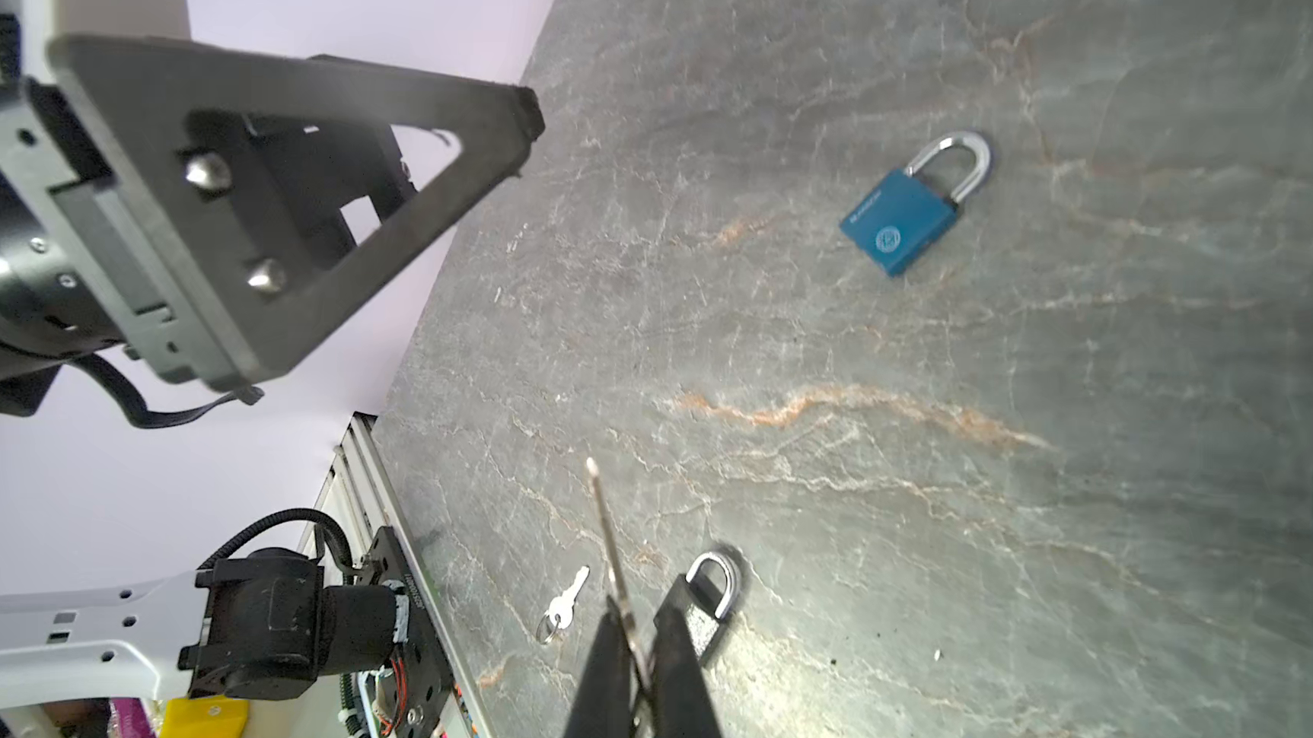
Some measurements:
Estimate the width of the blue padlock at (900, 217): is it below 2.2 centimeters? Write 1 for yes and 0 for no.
0
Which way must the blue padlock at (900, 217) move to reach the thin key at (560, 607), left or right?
left
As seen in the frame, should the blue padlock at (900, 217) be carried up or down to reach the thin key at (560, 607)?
down
